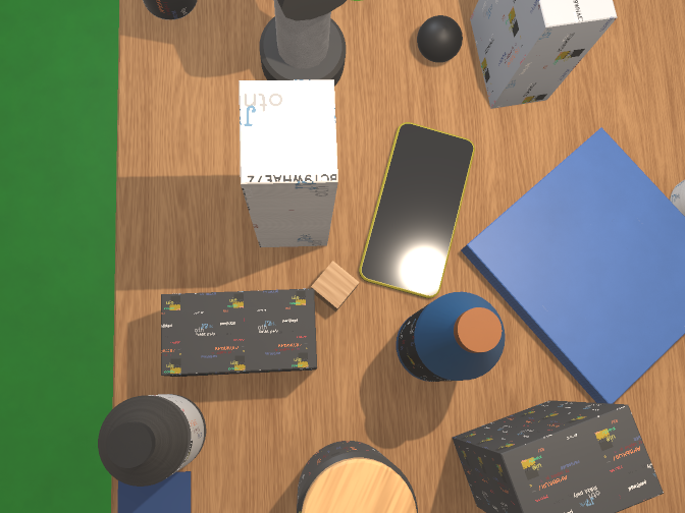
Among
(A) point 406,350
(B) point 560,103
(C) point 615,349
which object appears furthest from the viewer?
(B) point 560,103

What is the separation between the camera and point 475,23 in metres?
0.700

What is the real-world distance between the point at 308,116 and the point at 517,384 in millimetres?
334

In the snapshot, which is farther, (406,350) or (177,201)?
(177,201)

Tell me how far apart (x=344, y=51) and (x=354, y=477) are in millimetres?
385

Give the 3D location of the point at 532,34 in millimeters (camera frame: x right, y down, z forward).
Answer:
(151, -178, 566)

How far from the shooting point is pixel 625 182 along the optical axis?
0.663 meters

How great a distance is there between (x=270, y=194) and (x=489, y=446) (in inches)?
9.58

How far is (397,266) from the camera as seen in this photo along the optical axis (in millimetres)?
657

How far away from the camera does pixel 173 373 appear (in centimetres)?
56.8

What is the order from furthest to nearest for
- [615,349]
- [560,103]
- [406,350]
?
[560,103], [615,349], [406,350]

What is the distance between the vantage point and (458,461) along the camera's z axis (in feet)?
2.088

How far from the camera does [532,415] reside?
595 mm

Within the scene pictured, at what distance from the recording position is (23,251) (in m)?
1.270

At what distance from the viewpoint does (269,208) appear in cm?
51.8

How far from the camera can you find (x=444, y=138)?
682 millimetres

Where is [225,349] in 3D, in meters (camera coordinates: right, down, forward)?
(-0.093, 0.074, 0.573)

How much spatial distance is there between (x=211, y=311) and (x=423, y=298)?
0.199 metres

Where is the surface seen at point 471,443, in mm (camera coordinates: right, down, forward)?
(103, 149, 567)

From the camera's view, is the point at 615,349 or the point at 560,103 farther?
the point at 560,103

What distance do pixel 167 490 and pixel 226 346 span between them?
146 mm

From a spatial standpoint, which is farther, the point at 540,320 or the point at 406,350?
the point at 540,320

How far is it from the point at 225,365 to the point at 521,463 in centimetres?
23.8
